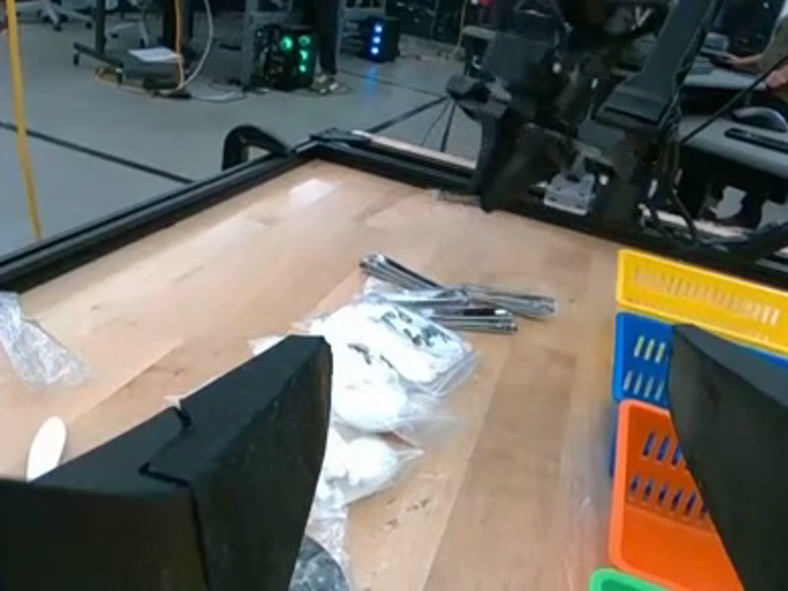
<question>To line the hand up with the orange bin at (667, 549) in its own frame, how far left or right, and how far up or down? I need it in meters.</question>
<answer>right: 0.105 meters; down: 0.206 meters</answer>
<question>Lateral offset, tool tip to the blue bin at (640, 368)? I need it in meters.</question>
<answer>right: 0.123 meters</answer>
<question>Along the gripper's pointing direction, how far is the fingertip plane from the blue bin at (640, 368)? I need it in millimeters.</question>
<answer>278 millimeters</answer>
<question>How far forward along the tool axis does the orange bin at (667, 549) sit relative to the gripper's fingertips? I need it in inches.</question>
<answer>6.2 inches</answer>
